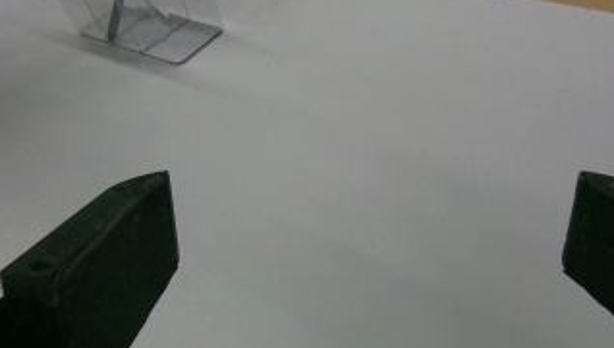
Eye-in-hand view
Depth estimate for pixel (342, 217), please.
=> Somewhere near 8.8 inches.
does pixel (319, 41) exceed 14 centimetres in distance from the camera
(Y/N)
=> Y
